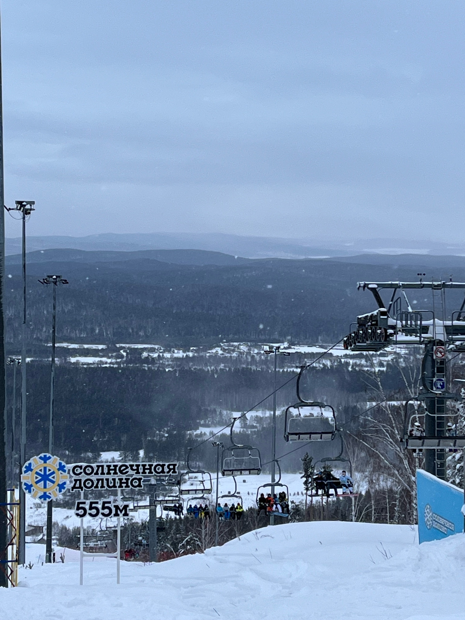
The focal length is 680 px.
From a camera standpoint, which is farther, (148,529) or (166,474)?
(148,529)

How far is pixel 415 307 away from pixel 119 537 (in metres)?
34.8

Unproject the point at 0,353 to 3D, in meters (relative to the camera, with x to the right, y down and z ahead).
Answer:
(-3.08, 0.58, 9.02)

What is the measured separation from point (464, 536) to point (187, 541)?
5159cm

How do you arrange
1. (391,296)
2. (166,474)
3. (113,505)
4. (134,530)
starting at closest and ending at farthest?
(113,505) → (166,474) → (391,296) → (134,530)

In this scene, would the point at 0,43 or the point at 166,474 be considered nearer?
the point at 0,43

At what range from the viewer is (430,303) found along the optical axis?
22.4 m

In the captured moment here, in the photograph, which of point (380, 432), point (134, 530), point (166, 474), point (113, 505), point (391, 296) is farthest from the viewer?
point (134, 530)

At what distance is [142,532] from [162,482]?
136 feet

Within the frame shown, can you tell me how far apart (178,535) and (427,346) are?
155ft

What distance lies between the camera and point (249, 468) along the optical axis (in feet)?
81.3

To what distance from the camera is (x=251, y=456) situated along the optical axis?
22.8 meters

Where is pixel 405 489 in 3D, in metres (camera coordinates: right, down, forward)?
(10.95, 11.41, 43.03)

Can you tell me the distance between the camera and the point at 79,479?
12406mm

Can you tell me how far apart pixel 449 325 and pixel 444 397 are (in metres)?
1.95

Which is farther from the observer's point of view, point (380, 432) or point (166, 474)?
point (380, 432)

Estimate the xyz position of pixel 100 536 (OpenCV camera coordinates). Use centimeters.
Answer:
(-676, 1159, 3469)

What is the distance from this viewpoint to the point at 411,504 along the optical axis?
40.9 meters

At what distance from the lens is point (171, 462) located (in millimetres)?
17141

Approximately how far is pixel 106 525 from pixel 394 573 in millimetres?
21255

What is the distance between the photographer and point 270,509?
2677cm

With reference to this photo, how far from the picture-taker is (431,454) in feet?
59.2

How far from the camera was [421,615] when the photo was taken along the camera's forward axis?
23.1ft
